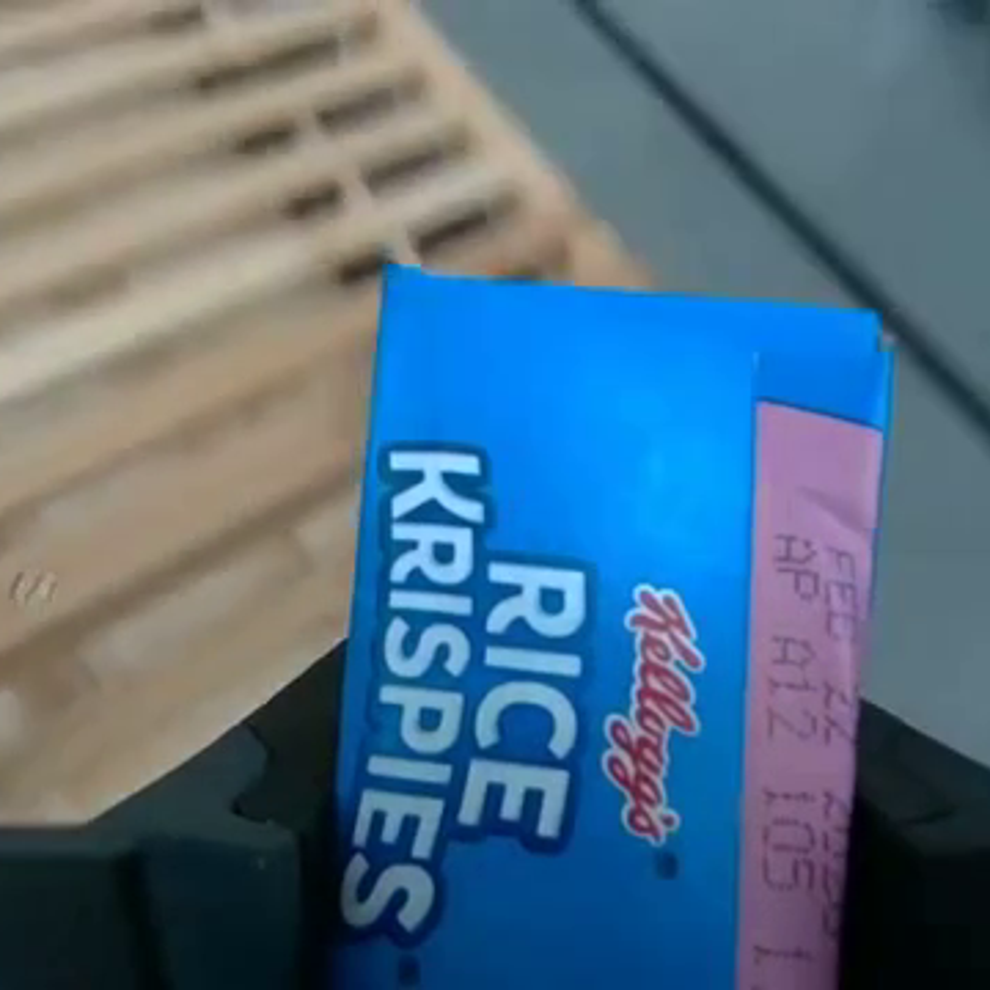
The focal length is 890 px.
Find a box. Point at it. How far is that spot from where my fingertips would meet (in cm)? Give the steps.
Where the fingertips would meet: pixel (537, 652), depth ≈ 10.9 cm
Box: pixel (628, 435), depth ≈ 6.9 cm
Forward = object depth − fingertip depth = 6.9 − 10.9 = -4.0 cm
Right of the fingertips ≈ 0.3 cm
Down from the fingertips ≈ -2.4 cm
Distance = √(forward² + right² + down²) = √((-4.0)² + 0.3² + (-2.4)²) = 4.7 cm
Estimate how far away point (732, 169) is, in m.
1.753
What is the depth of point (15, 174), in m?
0.246
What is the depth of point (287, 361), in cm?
24.3
